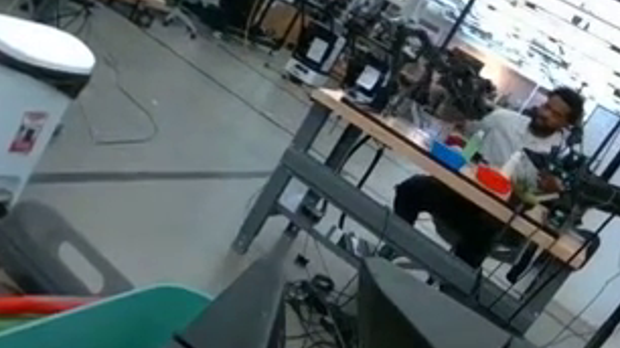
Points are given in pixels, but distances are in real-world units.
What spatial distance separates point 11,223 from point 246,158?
3.716 m

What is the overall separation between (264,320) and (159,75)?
4.941 m

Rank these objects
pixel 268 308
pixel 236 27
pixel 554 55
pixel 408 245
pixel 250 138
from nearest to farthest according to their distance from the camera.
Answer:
pixel 268 308 < pixel 408 245 < pixel 554 55 < pixel 250 138 < pixel 236 27

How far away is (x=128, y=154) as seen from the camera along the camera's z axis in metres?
3.268

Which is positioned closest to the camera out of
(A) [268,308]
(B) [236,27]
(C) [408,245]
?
(A) [268,308]

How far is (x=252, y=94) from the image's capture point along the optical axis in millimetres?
5268

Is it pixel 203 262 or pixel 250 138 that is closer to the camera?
pixel 203 262

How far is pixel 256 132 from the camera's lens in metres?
4.892

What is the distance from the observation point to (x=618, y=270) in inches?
142.30

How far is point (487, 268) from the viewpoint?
2.696m

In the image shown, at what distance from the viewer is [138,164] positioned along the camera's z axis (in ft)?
10.637

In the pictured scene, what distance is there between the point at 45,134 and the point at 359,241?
150.1 centimetres

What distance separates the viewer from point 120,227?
8.464 ft

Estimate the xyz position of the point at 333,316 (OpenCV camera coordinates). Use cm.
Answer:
(9.5, 62.4, 288.0)

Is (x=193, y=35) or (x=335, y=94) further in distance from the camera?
(x=193, y=35)

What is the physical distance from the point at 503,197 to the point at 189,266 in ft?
4.158

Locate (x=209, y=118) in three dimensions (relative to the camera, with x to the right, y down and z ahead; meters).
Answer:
(-0.720, -0.396, 4.601)

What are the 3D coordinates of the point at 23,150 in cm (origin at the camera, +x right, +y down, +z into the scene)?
(-97.3, -7.9, 213.4)

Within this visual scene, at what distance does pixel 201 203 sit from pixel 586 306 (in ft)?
7.073

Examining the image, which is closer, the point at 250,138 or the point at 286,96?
the point at 250,138

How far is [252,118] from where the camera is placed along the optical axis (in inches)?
203.47

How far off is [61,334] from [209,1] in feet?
17.180

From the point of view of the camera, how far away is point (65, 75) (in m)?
2.059
